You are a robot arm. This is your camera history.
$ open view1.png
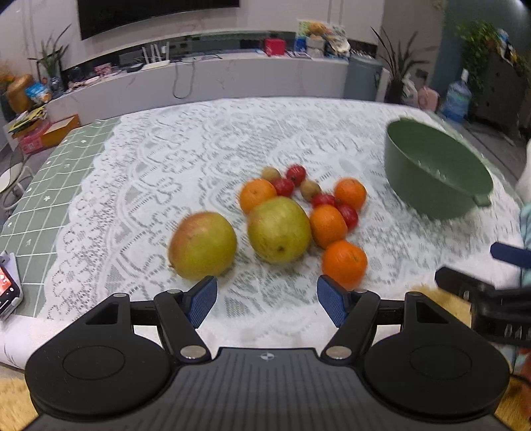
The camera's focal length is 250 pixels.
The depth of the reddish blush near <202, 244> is twenty-one centimetres.
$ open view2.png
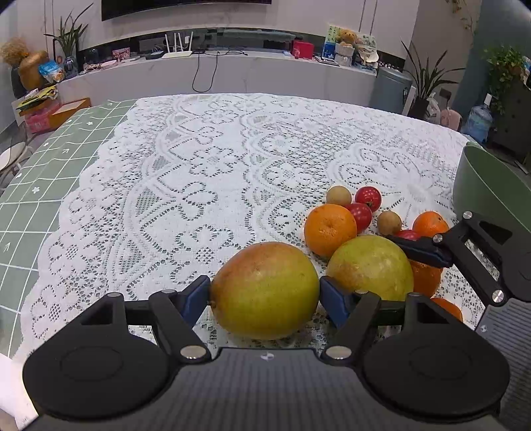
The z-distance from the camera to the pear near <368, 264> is fourteen centimetres.
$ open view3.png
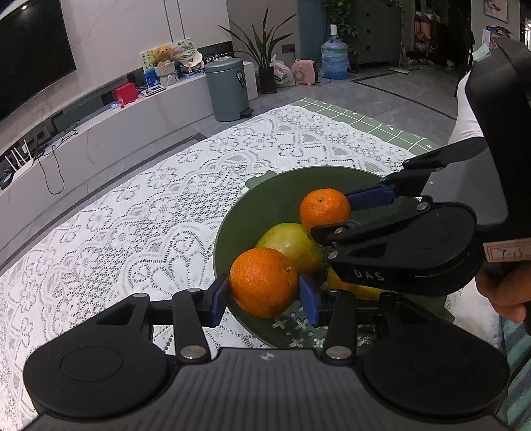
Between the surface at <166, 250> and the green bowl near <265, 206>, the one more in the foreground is the green bowl near <265, 206>.
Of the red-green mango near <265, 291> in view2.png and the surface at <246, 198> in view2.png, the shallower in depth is the red-green mango near <265, 291> in view2.png.
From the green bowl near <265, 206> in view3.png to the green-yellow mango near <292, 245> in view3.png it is five centimetres.
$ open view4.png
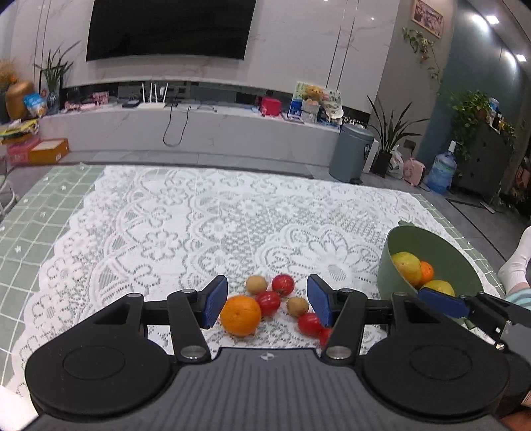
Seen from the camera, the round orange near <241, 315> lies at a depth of twenty-five centimetres.
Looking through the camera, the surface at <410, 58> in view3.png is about two hundred ninety centimetres away.
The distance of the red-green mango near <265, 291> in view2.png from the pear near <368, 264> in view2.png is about seven centimetres.
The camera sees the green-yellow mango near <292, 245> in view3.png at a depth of twenty-two centimetres.
